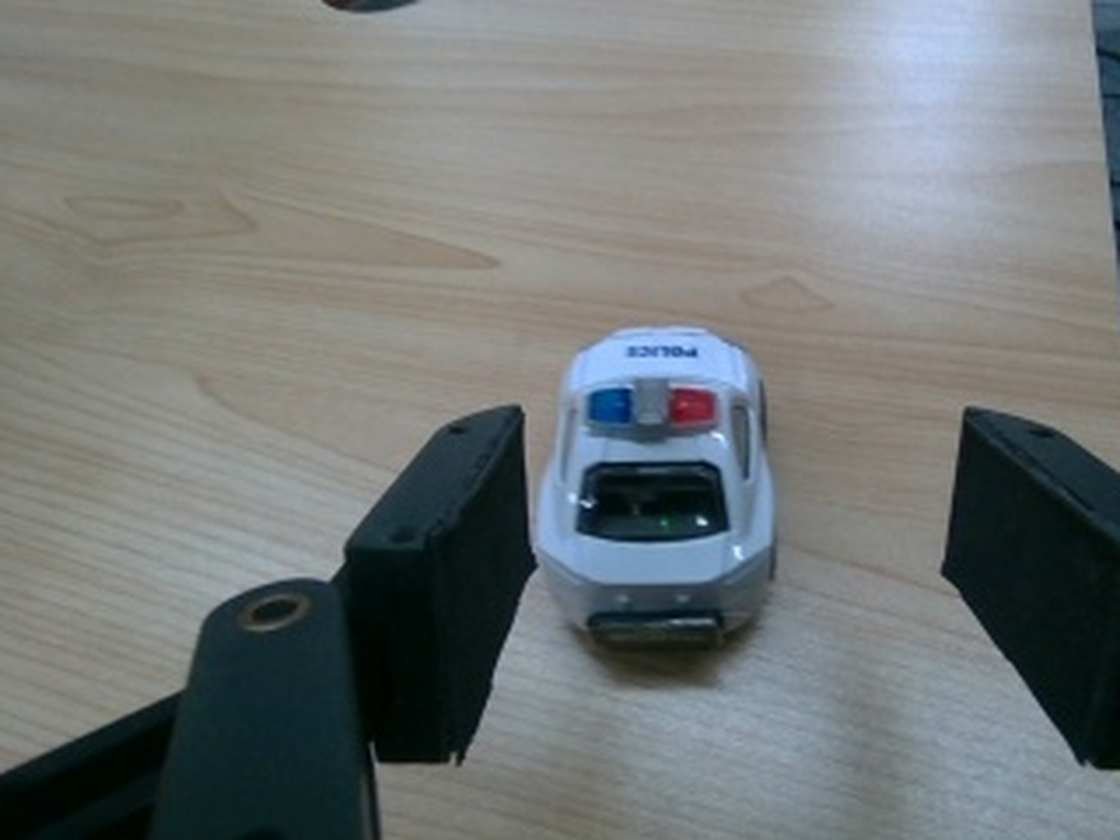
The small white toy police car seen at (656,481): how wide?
approx. 3.8 centimeters
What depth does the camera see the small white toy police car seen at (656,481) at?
approx. 12.2 centimeters
